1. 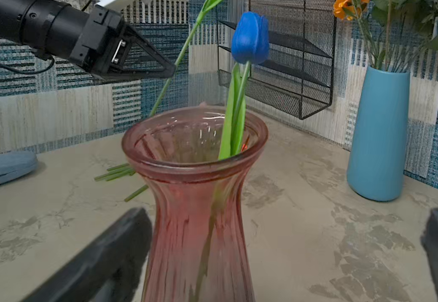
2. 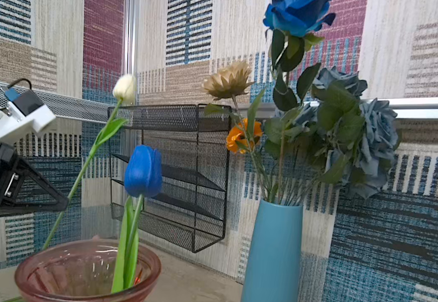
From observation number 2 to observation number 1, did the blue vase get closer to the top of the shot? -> yes
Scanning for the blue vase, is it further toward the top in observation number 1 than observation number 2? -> yes
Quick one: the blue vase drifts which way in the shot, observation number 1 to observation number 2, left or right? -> left
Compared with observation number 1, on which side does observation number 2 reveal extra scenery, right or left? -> right
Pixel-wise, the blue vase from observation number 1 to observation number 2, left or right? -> left
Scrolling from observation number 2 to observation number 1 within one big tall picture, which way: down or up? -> down
